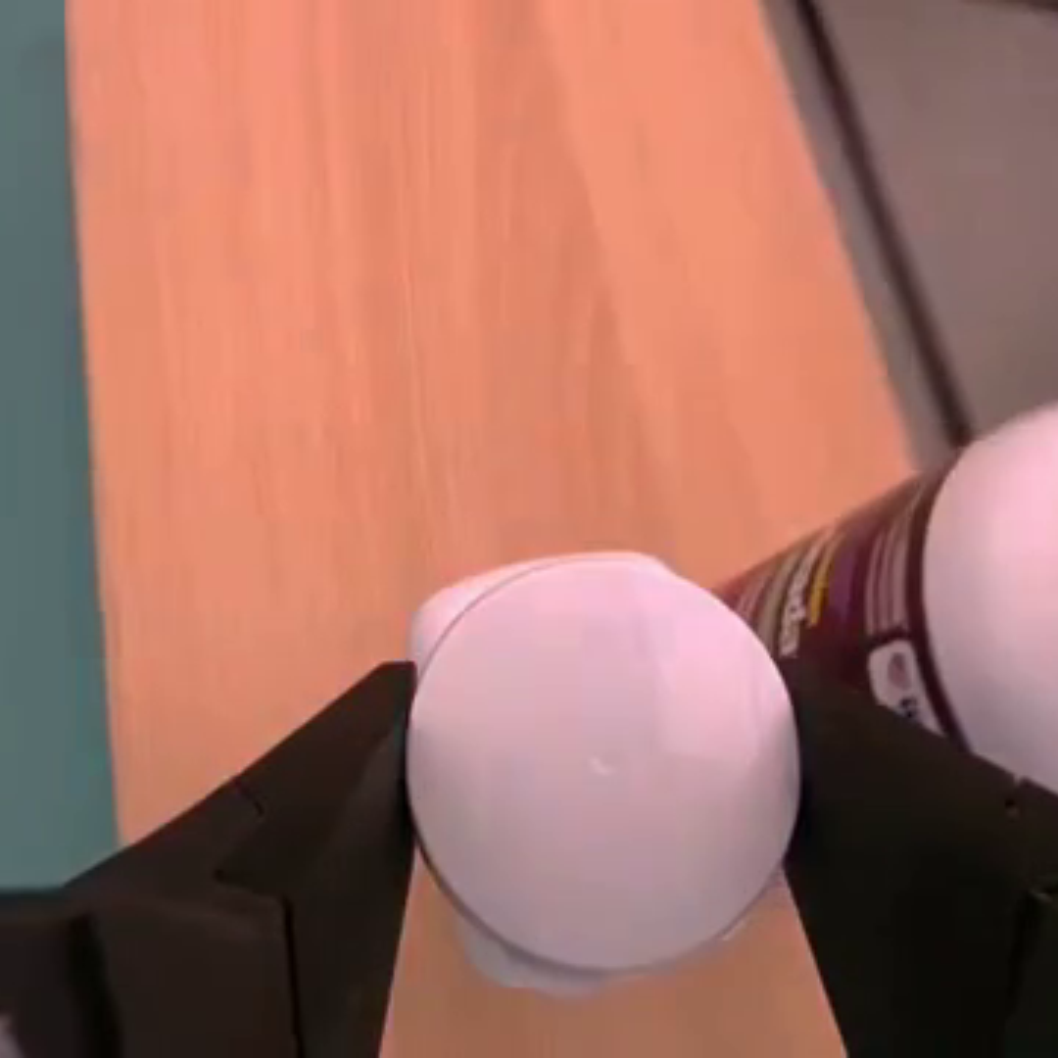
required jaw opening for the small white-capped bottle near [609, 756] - 3.8cm
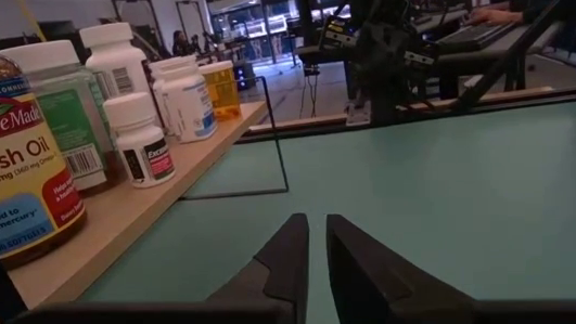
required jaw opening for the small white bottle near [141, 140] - 3.5cm
